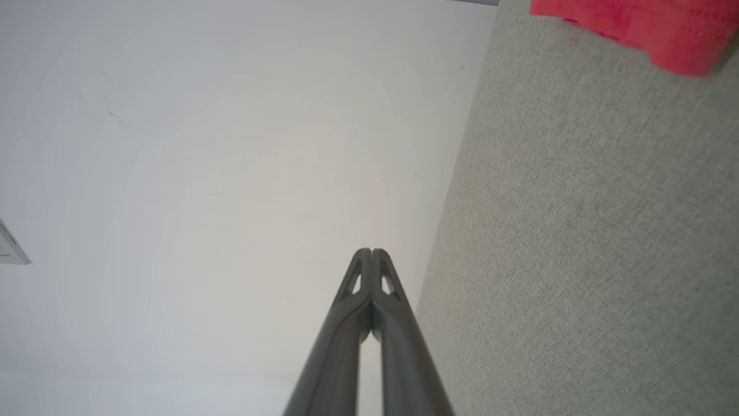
Estimate the depth separation of the spot at (571, 207) relative to the spot at (670, 225).
5.3 cm.
The spot at (297, 313) vs the spot at (411, 145), which is nearer the lens?
The spot at (411, 145).
Which lies at the greater depth: the spot at (571, 71) or the spot at (256, 389)?
The spot at (256, 389).
